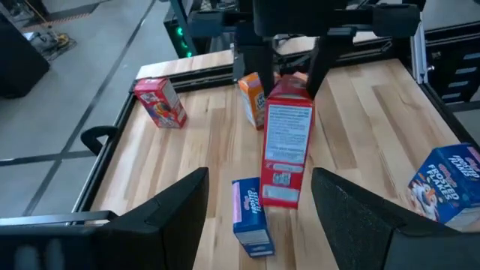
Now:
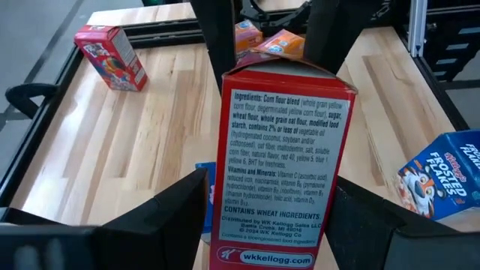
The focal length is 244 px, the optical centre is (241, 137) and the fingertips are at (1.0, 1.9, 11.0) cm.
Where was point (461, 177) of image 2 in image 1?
[453, 183]
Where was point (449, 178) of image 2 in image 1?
[445, 185]
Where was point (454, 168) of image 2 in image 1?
[447, 176]
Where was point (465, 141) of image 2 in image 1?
[452, 153]
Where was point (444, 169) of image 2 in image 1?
[440, 178]
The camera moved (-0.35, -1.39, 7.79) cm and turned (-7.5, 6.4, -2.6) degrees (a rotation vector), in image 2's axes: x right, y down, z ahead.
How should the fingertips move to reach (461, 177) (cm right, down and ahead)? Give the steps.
Match in image 1: (453, 183)
Lens distortion: small
Corrected for the turn = (453, 183) rotated by (7.5, -6.4, 2.6) degrees = (405, 156)
Shift in x = 405 - 461 = -56 px
Pixels from centre = 405 - 241 = 164 px
Depth = (focal length * move right - pixels from centre * move ahead) / shift = (244 * (-0.35) - 164 * 7.79) / (-56) = (-85.4 - 1277.56) / (-56) = -1362.96 / (-56) = 24.3 cm
Right of the camera ≈ 22.2 cm
Down from the camera ≈ 4.1 cm
Offset = (right, down, depth) - fingertips = (22.2, 4.1, 24.3) - (1.0, 1.9, 11.0) = (21.2, 2.2, 13.3) cm
Would closing now pinch that exact spot? no
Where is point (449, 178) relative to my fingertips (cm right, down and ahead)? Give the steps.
Match in image 1: (445, 185)
Lens distortion: small
Corrected for the turn = (445, 185) rotated by (7.5, -6.4, 2.6) degrees = (398, 158)
Shift in x = 398 - 449 = -51 px
Pixels from centre = 398 - 241 = 157 px
Depth = (focal length * move right - pixels from centre * move ahead) / shift = (244 * (-0.35) - 157 * 7.79) / (-51) = (-85.4 - 1223.03) / (-51) = -1308.43 / (-51) = 25.7 cm
Right of the camera ≈ 22.3 cm
Down from the camera ≈ 4.4 cm
Offset = (right, down, depth) - fingertips = (22.3, 4.4, 25.7) - (1.0, 1.9, 11.0) = (21.3, 2.5, 14.7) cm
Would closing now pinch that exact spot? no
